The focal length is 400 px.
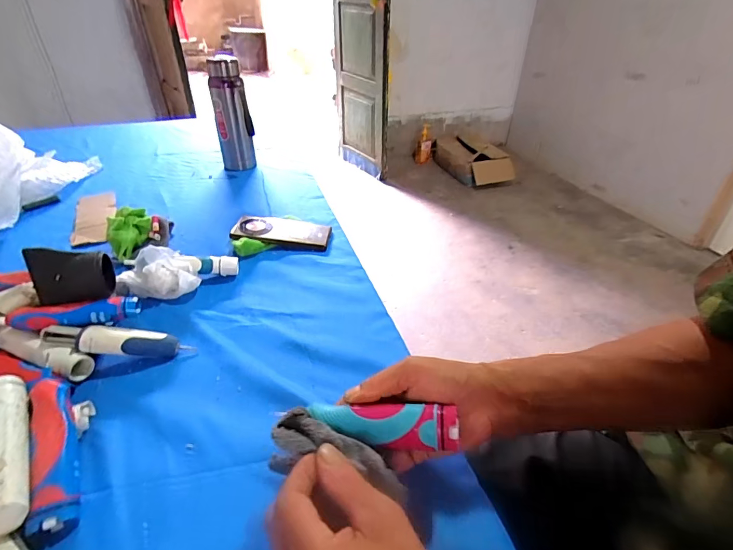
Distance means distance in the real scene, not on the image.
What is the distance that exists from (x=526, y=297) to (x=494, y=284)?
0.128 metres

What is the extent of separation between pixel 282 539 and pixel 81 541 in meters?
0.197

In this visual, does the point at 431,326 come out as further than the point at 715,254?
No

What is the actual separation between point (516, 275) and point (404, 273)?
46.2 centimetres

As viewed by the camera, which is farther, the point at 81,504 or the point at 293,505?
the point at 81,504

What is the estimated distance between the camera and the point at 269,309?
536mm

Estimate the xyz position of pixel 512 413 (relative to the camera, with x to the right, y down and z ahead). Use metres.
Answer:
(0.122, 0.115, 0.329)

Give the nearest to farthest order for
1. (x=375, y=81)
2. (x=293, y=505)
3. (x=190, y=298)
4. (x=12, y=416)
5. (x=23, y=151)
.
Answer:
(x=293, y=505)
(x=12, y=416)
(x=190, y=298)
(x=23, y=151)
(x=375, y=81)

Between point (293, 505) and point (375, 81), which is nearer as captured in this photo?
point (293, 505)

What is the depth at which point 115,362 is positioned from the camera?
453 mm

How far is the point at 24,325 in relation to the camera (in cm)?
43.4

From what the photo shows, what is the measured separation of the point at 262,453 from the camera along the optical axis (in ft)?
1.221

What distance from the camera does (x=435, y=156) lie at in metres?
2.403

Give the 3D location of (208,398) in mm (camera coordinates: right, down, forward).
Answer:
(-167, 130, 417)

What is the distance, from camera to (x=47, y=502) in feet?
1.021

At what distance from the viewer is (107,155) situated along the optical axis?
39.10 inches

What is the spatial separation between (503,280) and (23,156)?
1.498 m

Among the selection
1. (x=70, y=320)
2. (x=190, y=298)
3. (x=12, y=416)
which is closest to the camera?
(x=12, y=416)

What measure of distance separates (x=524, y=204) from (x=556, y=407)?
1972mm

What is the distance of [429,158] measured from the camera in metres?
2.423

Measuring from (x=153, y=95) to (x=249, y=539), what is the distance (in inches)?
101.54

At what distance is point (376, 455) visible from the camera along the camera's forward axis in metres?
0.293

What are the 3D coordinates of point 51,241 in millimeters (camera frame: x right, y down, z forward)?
(-542, -58, 680)
